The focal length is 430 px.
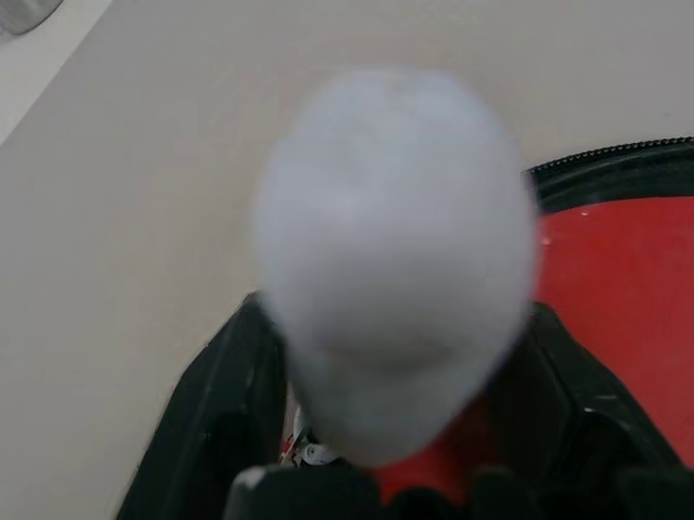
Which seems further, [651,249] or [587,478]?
[651,249]

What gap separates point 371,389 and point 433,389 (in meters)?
0.01

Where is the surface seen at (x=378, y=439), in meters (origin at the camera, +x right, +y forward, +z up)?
(0.005, 0.074, -0.031)

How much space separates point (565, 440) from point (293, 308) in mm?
46

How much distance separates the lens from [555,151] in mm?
132

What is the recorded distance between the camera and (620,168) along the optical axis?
11.6cm

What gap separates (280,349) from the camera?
0.07m

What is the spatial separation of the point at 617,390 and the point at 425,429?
1.21 inches

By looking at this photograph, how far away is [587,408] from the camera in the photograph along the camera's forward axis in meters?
0.06

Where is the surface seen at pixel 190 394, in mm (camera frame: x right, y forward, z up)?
(-24, 65, -21)

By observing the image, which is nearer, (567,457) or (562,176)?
(567,457)

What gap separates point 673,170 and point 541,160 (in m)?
0.03

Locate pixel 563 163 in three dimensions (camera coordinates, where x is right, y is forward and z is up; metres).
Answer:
(0.061, 0.122, 0.028)

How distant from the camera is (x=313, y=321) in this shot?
7.0 centimetres

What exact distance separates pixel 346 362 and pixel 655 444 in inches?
1.79

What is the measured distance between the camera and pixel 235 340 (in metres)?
0.07

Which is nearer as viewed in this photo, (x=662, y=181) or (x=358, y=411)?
(x=358, y=411)

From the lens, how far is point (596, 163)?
0.12 m

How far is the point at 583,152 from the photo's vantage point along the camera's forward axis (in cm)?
13.0

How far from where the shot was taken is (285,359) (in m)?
0.07
